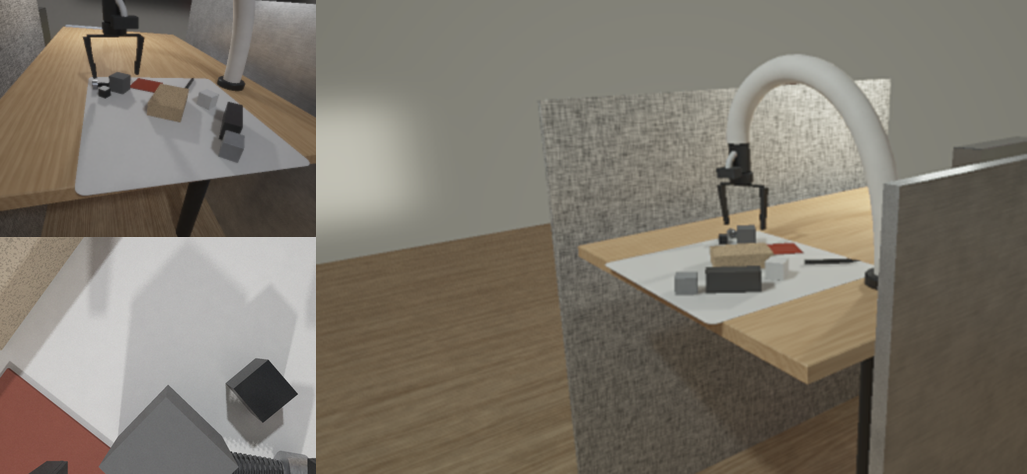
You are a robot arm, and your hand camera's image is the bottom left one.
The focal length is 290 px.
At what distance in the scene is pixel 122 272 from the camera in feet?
0.537

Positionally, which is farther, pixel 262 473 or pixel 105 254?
pixel 105 254

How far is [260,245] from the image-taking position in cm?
15.9

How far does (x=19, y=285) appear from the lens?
14.1cm

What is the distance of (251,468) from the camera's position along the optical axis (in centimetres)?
14.5

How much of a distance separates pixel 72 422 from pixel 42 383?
0.029 metres

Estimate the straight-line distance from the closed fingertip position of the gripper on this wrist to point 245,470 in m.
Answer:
0.038

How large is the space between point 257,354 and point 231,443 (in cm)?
5.3

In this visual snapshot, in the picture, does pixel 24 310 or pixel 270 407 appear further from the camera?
pixel 24 310

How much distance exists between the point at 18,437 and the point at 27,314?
0.072 metres

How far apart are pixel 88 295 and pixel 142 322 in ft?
0.115

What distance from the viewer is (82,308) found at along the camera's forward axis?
16.6cm

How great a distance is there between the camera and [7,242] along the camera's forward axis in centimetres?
13.2

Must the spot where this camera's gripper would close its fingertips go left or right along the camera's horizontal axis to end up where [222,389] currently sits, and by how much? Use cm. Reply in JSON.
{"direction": "right", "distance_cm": 2.4}

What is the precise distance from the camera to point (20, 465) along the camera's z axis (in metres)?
0.167

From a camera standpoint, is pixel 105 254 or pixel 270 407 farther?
pixel 105 254

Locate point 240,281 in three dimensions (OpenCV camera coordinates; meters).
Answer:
(0.046, -0.041, 0.160)

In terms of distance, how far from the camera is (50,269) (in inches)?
6.12

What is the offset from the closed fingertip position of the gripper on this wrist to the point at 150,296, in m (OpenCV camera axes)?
(-0.017, -0.085, 0.039)

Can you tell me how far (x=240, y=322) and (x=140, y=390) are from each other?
0.069m

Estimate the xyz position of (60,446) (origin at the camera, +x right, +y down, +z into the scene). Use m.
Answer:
(-0.056, 0.052, 0.166)

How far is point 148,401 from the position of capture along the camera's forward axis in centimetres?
16.5

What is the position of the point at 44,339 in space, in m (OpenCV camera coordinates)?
(-0.066, -0.009, 0.167)

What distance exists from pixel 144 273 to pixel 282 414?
0.111m
